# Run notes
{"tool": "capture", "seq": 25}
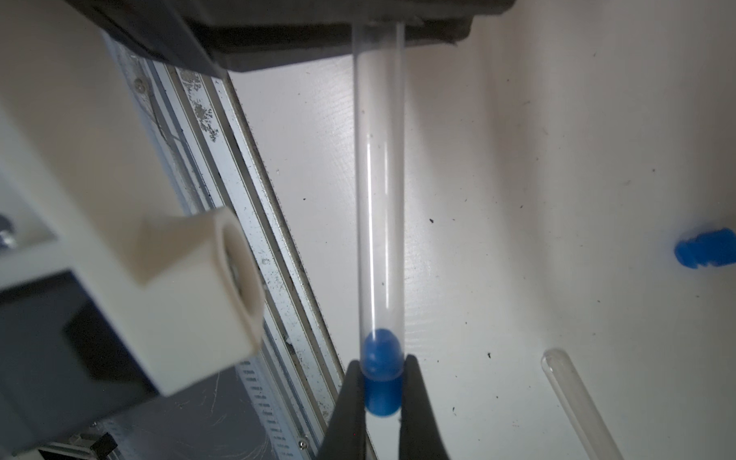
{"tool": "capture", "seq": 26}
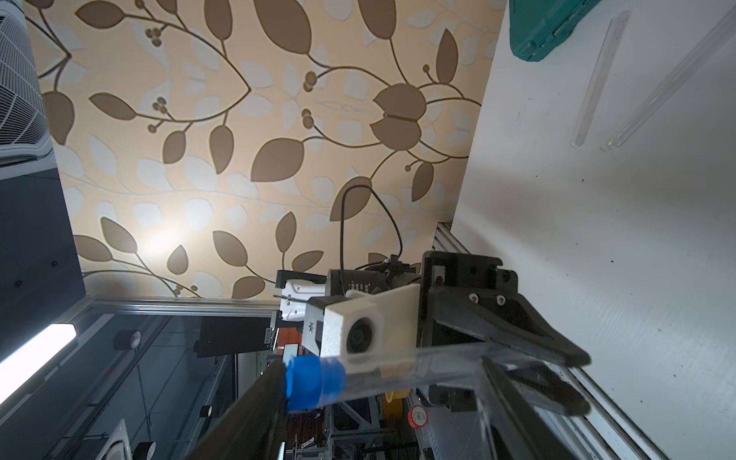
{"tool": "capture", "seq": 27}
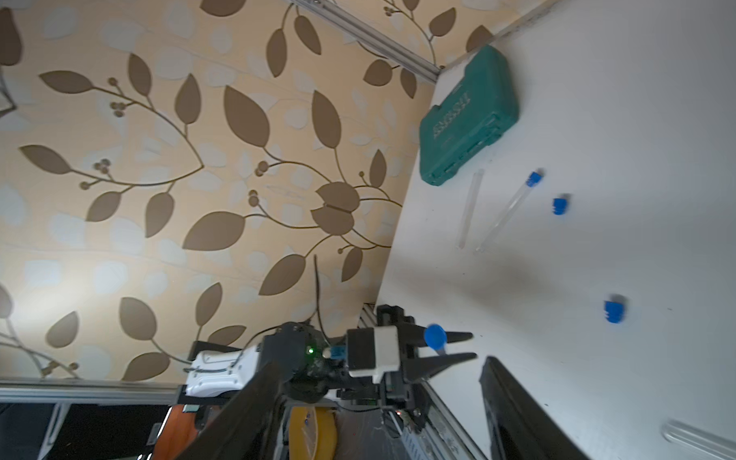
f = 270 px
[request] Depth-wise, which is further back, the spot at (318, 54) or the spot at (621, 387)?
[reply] The spot at (318, 54)
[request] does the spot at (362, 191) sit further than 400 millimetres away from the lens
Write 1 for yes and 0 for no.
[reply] 1
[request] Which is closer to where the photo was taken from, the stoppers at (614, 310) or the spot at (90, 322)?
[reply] The stoppers at (614, 310)
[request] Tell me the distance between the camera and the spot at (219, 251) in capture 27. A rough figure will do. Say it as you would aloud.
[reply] Seven hundred forty-seven millimetres
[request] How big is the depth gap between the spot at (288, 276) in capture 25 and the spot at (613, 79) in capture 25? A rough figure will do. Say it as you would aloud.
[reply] One hundred twelve millimetres
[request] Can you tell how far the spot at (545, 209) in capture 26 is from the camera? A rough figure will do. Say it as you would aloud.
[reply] Four hundred twenty-three millimetres
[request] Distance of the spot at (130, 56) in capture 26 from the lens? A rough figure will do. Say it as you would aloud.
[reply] Five hundred seventy-seven millimetres
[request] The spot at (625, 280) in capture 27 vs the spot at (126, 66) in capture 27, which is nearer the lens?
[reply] The spot at (625, 280) in capture 27
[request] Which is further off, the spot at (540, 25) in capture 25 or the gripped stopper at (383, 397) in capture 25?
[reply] The spot at (540, 25) in capture 25
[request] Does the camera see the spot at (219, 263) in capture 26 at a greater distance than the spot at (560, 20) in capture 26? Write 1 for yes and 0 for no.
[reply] 1
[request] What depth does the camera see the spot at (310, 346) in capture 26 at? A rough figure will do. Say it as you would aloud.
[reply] One hundred eighty-nine millimetres
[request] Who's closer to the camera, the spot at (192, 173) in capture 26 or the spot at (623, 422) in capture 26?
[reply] The spot at (623, 422) in capture 26
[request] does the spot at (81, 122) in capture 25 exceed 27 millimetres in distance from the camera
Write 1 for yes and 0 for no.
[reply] 1
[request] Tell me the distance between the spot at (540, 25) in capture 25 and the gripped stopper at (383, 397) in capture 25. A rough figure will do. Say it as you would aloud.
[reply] One hundred seventy-two millimetres
